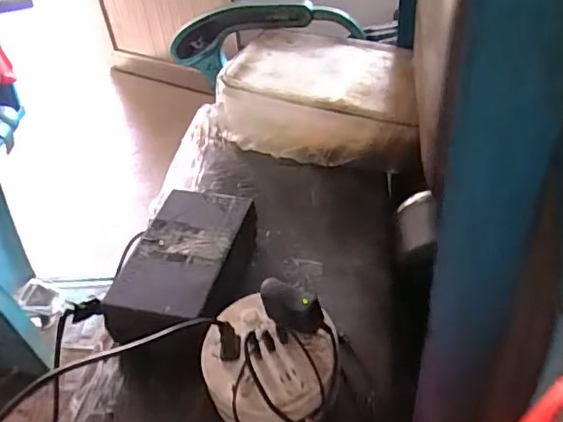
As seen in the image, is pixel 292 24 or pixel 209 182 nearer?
pixel 209 182

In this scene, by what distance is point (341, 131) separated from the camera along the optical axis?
0.769 metres

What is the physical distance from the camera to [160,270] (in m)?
0.613

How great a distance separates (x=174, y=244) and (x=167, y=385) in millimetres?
177

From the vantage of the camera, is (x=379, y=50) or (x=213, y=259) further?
(x=379, y=50)

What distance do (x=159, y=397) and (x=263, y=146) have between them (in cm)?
36.6

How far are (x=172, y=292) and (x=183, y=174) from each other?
12.48 inches

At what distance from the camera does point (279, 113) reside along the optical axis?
0.781m

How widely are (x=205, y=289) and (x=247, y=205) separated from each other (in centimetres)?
12.1

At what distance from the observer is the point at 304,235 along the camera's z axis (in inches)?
32.45

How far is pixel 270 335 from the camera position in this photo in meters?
0.534

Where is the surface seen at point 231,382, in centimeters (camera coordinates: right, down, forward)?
(-4.5, 15.4, 51.5)

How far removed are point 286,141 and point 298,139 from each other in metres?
0.019

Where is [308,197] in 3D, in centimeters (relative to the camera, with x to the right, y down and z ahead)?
(4.1, -2.1, 82.5)

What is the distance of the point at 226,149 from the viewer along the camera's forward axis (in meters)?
0.876

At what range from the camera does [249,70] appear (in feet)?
2.724

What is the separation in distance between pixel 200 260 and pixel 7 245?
749mm

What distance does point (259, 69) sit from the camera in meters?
0.828

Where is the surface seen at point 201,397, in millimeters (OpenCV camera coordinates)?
(-94, 220, 684)

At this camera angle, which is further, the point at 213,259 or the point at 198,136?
the point at 198,136

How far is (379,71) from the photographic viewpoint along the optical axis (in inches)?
34.41

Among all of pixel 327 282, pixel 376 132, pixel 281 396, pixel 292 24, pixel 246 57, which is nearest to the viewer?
pixel 281 396

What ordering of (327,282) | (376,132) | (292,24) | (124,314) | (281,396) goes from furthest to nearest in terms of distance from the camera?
1. (292,24)
2. (376,132)
3. (327,282)
4. (124,314)
5. (281,396)
